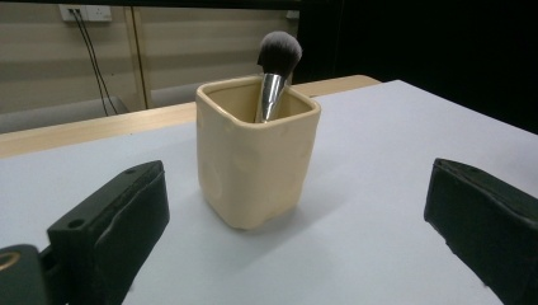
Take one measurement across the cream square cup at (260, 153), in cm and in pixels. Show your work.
True size ~ 9.6 cm
Endpoints: (197, 153), (311, 153)
Size in pixels = 311 - 197 = 114 px
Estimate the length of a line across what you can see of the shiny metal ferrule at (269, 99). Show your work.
True size ~ 1.9 cm
Endpoints: (258, 97), (280, 101)
Size in pixels = sqrt((280 - 258)**2 + (101 - 97)**2) = 22 px
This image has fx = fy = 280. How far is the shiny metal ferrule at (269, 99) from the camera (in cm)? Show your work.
Depth = focal length * true size / size in pixels = 280 * 1.9 / 22 = 24.2 cm
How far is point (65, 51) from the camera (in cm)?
110.5
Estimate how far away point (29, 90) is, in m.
1.099
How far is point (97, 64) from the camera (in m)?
1.197
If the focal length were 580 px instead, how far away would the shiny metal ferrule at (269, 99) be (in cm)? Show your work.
Depth = focal length * true size / size in pixels = 580 * 1.9 / 22 = 50.1 cm
